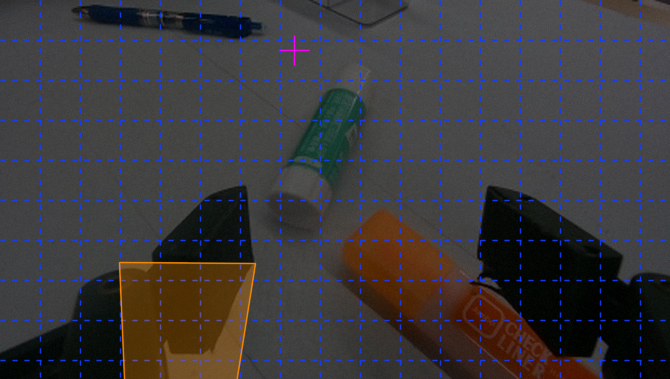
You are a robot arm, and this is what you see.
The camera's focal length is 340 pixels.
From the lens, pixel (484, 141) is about 19.3 cm away.
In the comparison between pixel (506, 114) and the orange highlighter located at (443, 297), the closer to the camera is the orange highlighter located at (443, 297).
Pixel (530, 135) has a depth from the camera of 19.8 cm.
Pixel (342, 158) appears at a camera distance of 15.7 cm.
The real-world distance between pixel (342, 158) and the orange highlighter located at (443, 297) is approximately 7.3 cm.
